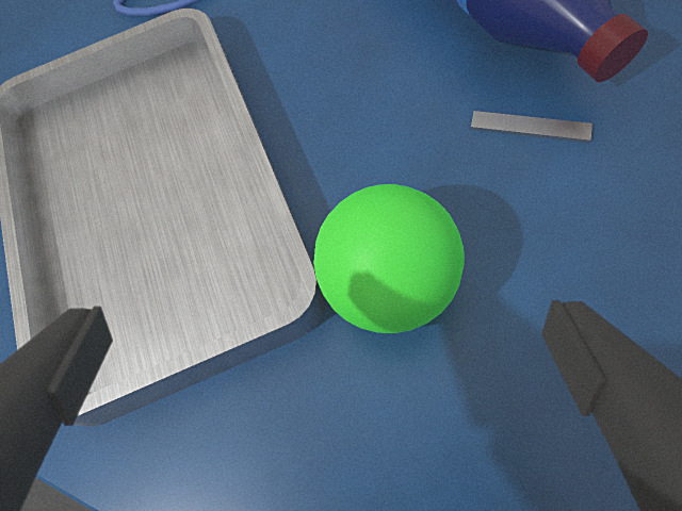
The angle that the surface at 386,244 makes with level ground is 10 deg.
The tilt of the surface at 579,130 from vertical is 90 deg.
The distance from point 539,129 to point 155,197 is 9 in.
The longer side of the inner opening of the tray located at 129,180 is 8 in.
